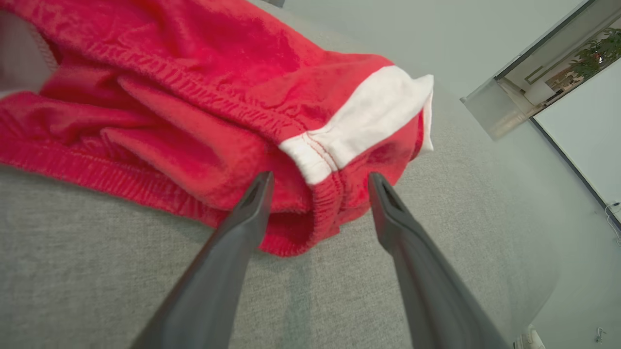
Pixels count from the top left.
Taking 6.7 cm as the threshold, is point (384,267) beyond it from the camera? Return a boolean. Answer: true
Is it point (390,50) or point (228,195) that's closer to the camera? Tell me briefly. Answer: Point (228,195) is the nearer one.
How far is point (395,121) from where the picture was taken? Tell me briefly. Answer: 11.8 cm, roughly.
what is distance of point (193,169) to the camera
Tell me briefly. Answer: It's roughly 11.0 cm from the lens.
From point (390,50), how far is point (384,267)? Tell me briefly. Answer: Around 82.9 cm, point to point.
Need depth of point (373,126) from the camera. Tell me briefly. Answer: I'd say 11.4 cm.
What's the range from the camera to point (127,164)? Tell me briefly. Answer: 11.4 cm, roughly.
